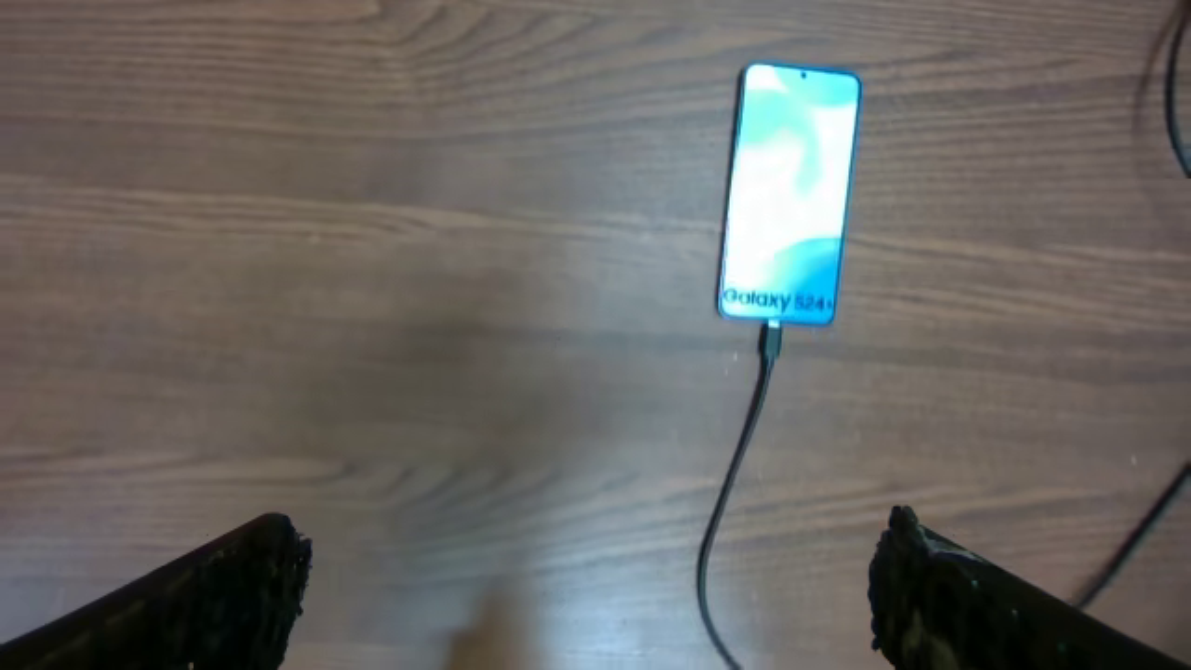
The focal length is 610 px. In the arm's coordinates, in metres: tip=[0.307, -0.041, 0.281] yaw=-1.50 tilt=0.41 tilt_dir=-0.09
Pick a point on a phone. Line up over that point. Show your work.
Phone: at (801, 101)
Spot straight below the gripper: (564, 364)
Error right in the picture ≈ 0.144 m
Error up in the picture ≈ 0.164 m
Picture right, in the arm's axes = (cos(yaw), sin(yaw)) = (cos(-1.50), sin(-1.50)) = (0.071, -0.997)
Picture up, in the arm's axes = (-sin(yaw), cos(yaw)) = (0.997, 0.071)
Move = error right × picture right + error up × picture up = 0.144 × (0.071, -0.997) + 0.164 × (0.997, 0.071) = (0.174, -0.132) m
New position = tip + move = (0.307, -0.041) + (0.174, -0.132) = (0.481, -0.173) m
Distance to move = √(0.174² + (-0.132)²) = 0.218 m
Lined up to begin with (within 0.02 m)? 0.218 ≥ 0.02, so no
